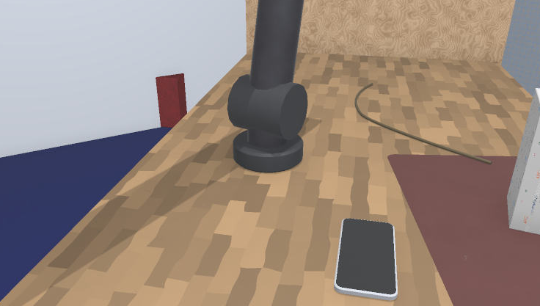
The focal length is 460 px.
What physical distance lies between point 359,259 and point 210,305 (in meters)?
0.183

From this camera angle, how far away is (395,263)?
1.795 feet

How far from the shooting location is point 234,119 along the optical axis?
0.773 m

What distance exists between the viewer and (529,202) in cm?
60.1

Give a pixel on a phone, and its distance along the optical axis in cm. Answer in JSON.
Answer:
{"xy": [367, 260], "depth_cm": 55.2}

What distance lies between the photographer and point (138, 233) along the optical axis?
61.1cm

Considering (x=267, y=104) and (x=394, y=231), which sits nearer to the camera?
(x=394, y=231)

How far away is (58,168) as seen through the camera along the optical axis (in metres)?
2.579

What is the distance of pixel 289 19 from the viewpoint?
712 mm

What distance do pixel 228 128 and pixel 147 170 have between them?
220 mm

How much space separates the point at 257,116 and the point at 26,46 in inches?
90.88

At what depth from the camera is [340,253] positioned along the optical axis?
56.3cm

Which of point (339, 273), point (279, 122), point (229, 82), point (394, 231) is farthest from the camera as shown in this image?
point (229, 82)

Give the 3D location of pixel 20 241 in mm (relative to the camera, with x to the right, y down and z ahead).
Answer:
(-1069, 379, 1967)

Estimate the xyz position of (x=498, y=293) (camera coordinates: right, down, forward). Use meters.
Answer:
(0.253, 0.155, 0.513)

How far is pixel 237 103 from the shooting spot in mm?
755

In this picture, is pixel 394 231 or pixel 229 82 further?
pixel 229 82

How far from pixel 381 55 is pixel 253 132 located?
33.94 inches
